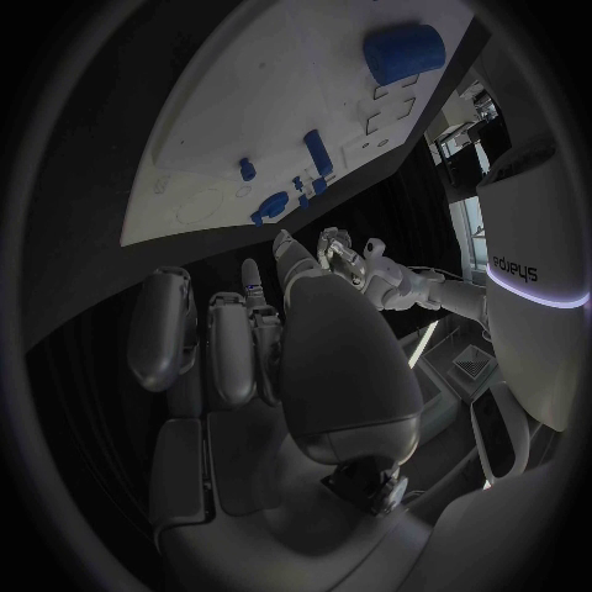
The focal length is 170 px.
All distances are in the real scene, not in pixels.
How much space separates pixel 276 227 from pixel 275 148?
39.9 centimetres

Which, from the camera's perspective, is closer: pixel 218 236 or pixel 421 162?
pixel 218 236

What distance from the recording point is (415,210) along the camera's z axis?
3.608 feet

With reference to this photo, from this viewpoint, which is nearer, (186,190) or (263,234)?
(186,190)

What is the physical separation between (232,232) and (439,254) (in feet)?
5.254

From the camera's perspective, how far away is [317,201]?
493mm

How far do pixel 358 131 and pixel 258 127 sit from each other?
17.2cm

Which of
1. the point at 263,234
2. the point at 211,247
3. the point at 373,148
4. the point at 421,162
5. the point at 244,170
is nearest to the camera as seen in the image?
the point at 244,170

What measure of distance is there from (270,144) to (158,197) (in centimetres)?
11.3

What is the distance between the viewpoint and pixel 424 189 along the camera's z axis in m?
1.041

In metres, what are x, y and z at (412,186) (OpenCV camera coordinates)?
(1.017, -0.734, 1.073)

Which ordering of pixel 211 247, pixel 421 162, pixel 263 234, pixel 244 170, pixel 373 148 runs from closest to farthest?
1. pixel 244 170
2. pixel 373 148
3. pixel 211 247
4. pixel 263 234
5. pixel 421 162

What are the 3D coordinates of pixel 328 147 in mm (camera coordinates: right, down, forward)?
(53, -173, 203)

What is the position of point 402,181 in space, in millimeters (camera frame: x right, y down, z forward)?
(924, -761, 1087)

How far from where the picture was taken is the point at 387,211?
45.61 inches

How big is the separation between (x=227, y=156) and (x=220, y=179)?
5.2 centimetres

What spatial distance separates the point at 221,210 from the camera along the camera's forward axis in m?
0.219

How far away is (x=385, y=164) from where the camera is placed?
0.410 meters

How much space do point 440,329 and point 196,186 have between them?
2.862m

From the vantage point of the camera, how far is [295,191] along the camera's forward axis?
1.031 feet

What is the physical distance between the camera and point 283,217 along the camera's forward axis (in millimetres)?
465

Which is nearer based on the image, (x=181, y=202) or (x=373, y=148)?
(x=181, y=202)

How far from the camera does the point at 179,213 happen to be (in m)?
0.161
